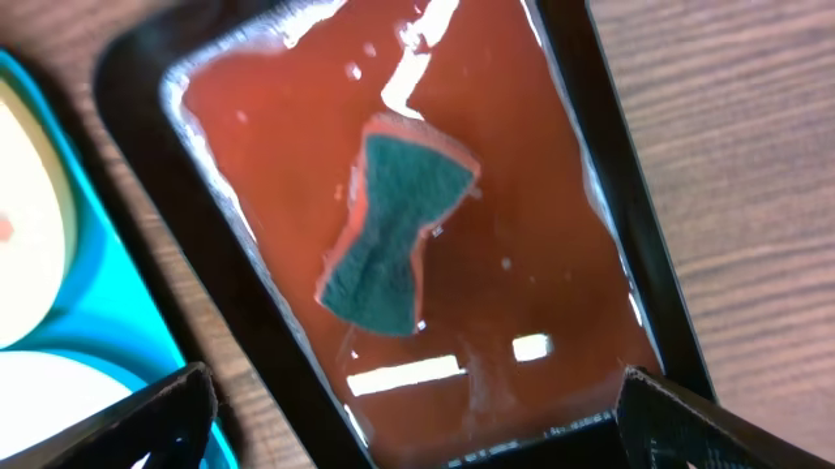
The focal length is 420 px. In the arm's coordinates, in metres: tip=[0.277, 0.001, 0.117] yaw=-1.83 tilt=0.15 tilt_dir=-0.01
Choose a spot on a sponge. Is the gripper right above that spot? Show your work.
Sponge: pixel (388, 235)
Where the gripper would land: (423, 243)
Gap right in the image ≈ -0.015 m
Gap up in the image ≈ 0.007 m
Image right, in the arm's axes = (cos(yaw), sin(yaw)) = (cos(-1.83), sin(-1.83)) = (-0.256, -0.967)
Image up, in the arm's axes = (-sin(yaw), cos(yaw)) = (0.967, -0.256)
Move = gap right · image right + gap up · image up = -0.015 · (-0.256, -0.967) + 0.007 · (0.967, -0.256) = (0.011, 0.013) m
Target = tip + move = (0.277, 0.001) + (0.011, 0.013) = (0.288, 0.014) m
Length of the move = √(0.011² + 0.013²) = 0.017 m
Lined up (within 0.02 m)? 0.017 < 0.02, so yes
